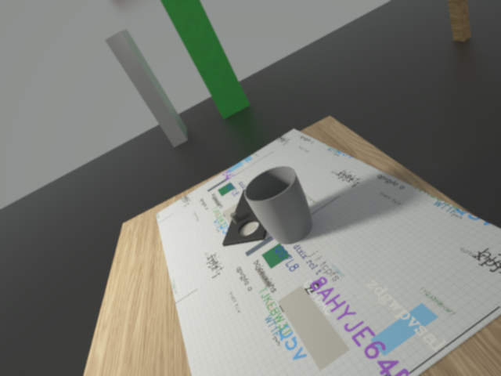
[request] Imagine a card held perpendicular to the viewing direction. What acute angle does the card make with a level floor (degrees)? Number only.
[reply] 61
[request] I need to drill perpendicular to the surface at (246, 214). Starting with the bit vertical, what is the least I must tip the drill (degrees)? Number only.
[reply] 0
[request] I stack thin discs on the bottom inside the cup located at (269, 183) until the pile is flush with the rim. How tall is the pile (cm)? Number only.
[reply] 10.6
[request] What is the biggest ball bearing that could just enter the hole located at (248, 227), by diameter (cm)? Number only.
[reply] 4.5
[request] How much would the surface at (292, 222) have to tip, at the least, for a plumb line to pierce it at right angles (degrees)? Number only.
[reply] 85
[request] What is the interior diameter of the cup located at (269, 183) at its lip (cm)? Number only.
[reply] 8.9
